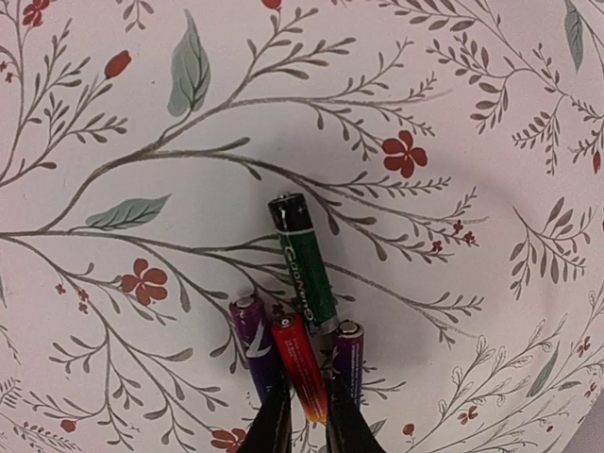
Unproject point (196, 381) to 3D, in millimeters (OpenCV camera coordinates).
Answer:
(-38, 56, 101)

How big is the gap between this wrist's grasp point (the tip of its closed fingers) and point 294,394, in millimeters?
12

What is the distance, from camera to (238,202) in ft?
0.297

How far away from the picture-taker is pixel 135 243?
89 millimetres

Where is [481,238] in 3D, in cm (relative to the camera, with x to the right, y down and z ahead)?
(6.4, 0.5, 10.3)

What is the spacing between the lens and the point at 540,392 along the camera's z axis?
0.425ft

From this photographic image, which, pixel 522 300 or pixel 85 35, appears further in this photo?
pixel 522 300

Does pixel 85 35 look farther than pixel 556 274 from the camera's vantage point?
No

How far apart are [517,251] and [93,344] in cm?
16.3

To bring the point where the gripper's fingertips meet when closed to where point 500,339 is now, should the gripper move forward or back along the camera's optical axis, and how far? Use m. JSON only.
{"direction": "forward", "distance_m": 0.021}

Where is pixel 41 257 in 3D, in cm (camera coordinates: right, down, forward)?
(-9.0, 1.1, 8.5)

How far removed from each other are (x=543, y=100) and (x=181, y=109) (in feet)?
0.428

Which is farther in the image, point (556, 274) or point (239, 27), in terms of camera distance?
point (556, 274)

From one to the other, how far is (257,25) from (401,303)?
99mm

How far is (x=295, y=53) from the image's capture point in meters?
0.084

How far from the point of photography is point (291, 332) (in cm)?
9.1

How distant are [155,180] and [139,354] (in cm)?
6.1

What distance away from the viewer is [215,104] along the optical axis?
84 millimetres

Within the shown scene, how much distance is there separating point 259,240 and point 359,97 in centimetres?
5.1

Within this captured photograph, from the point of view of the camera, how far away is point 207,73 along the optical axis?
8.2cm

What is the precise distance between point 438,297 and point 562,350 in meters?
0.102

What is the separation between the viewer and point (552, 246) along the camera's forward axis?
0.358 ft

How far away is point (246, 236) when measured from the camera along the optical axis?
0.304 ft

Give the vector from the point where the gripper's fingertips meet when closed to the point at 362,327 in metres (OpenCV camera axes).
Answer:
(0.019, -0.018, 0.010)

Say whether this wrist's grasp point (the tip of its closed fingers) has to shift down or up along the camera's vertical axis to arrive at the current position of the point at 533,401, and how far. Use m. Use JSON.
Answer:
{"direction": "down", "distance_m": 0.048}
